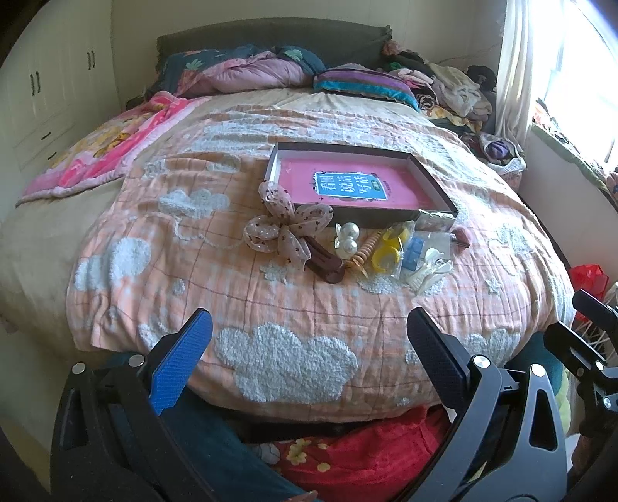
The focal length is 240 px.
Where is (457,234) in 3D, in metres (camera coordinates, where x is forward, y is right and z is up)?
(0.312, 0.228, 0.017)

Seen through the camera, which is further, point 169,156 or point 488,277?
point 169,156

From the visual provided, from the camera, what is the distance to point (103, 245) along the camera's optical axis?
0.897 ft

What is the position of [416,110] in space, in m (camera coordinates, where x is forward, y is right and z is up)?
(1.142, 0.641, 0.807)

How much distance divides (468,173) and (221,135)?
683 mm

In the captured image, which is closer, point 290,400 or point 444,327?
point 290,400

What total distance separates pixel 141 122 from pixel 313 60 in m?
1.024

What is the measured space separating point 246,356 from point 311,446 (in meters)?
0.163

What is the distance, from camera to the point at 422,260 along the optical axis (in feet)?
0.947

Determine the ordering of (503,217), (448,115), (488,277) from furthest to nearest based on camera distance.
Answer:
1. (448,115)
2. (503,217)
3. (488,277)

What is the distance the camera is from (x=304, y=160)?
0.469 meters

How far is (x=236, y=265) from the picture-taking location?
280 mm

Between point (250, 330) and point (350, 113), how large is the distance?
80.4 cm

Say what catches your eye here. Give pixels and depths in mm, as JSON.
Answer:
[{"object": "peach cloud-patterned quilt", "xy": [282, 309], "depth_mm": 250}, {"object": "blue packet", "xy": [414, 252], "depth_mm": 285}, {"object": "brown clip", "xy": [326, 266], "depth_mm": 275}, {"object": "dotted fabric bow", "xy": [287, 224], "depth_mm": 285}, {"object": "shallow dark box", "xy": [433, 184], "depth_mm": 392}]

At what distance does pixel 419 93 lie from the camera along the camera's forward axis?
1325 mm

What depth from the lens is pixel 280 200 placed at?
0.284 meters

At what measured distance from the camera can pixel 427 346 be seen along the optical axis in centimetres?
8.5

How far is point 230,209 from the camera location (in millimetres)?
348
